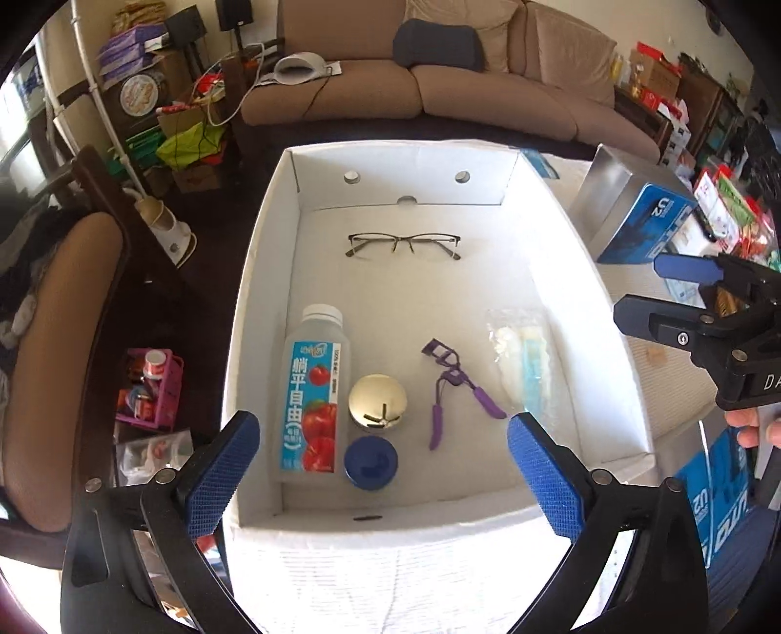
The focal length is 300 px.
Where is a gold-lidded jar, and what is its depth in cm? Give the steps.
Location: (378, 402)
Opposite edges: (348, 401), (407, 401)
Size in pixels = 407 - 348 = 59 px
Actual size ~ 4.8 cm
Distance = focal length * actual size / size in pixels = 300 * 4.8 / 59 = 24.4 cm
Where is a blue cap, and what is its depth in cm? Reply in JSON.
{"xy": [370, 461], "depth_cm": 16.5}
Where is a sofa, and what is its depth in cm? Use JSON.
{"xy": [439, 88], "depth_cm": 80.4}
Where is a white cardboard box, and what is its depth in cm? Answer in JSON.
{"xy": [254, 292], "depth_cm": 21.5}
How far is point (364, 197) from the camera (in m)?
0.388
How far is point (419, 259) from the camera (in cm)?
35.7
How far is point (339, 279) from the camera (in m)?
0.340
